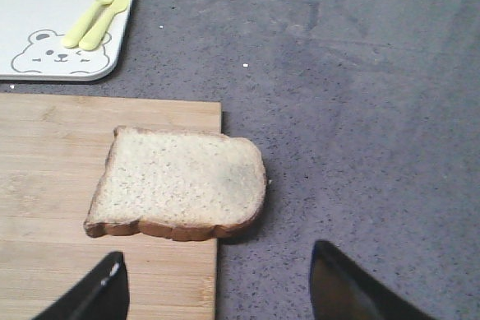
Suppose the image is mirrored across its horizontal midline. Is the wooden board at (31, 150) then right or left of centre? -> left
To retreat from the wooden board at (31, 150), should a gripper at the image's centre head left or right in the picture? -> right
